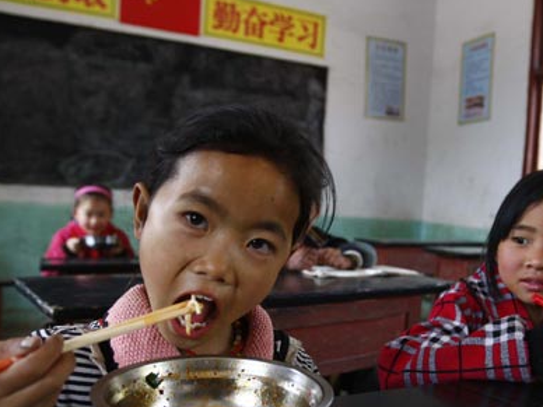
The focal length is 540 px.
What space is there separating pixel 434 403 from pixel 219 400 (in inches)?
14.5

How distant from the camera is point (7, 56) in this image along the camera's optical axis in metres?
4.51

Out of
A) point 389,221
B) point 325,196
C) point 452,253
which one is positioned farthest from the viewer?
point 389,221

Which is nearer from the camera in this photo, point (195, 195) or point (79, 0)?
point (195, 195)

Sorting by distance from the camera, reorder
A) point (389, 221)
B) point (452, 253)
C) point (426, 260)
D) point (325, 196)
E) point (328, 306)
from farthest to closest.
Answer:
1. point (389, 221)
2. point (426, 260)
3. point (452, 253)
4. point (328, 306)
5. point (325, 196)

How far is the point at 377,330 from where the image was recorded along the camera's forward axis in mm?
2447

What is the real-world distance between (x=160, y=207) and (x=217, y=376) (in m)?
0.29

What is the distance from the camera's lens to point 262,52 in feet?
18.2

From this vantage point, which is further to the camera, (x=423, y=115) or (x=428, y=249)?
(x=423, y=115)

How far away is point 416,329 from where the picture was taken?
1.34m

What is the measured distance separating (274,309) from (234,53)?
3852 millimetres

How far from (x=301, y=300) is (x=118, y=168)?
131 inches

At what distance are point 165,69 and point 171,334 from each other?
452 centimetres

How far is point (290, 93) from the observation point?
5.71 meters

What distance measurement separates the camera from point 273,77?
5.60m

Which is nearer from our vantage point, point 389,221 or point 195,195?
point 195,195

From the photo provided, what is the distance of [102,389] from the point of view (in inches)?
24.2

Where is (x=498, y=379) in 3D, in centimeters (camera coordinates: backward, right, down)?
(-103, 45, 35)

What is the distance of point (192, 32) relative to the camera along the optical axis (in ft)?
17.1

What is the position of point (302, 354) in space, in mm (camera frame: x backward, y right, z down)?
(-1130, 68, 323)

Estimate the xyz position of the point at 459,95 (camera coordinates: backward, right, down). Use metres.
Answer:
(-6.24, 2.18, -1.24)

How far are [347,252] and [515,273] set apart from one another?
1745mm

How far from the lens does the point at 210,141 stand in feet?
2.99
